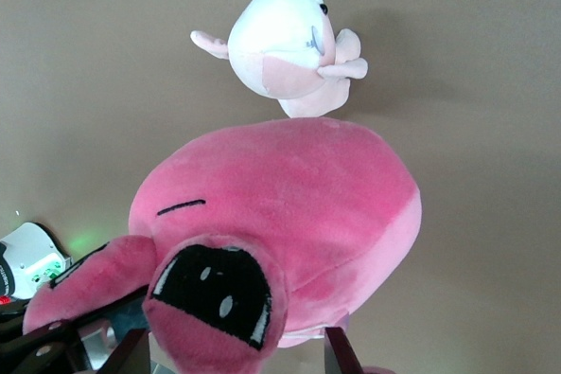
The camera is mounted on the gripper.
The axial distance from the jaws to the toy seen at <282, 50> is 17.9 centimetres.
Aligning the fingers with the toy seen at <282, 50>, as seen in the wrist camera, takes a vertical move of 17.7 centimetres up.
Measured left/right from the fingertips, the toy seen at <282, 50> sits 3.2 centimetres right.
